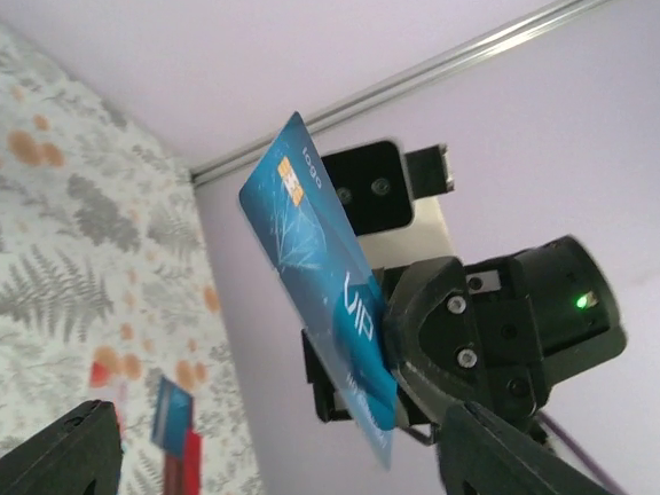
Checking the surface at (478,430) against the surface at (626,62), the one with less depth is the surface at (478,430).
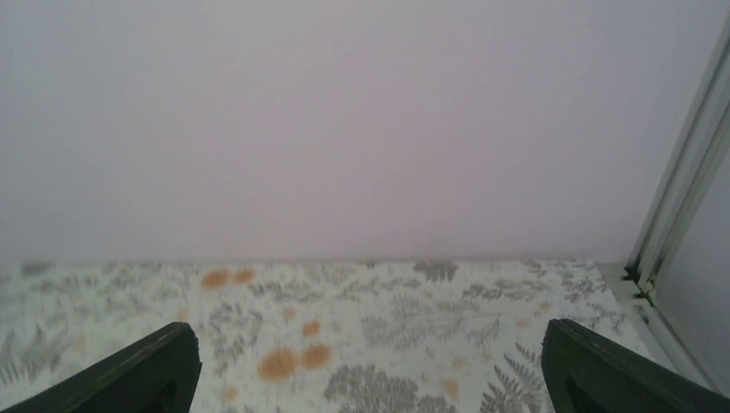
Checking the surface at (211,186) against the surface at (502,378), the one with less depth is the surface at (502,378).
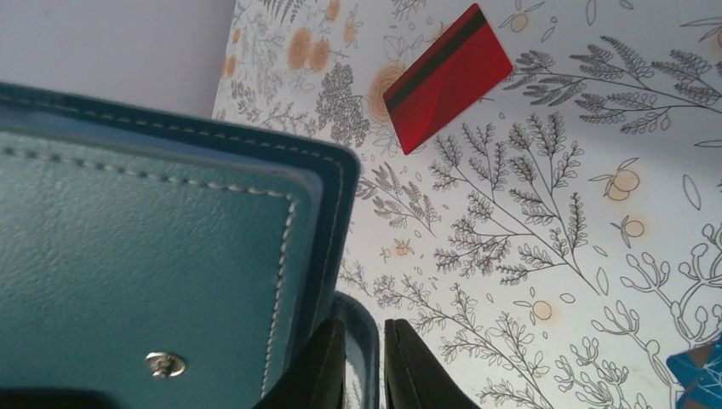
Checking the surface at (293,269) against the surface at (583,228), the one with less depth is the surface at (293,269).
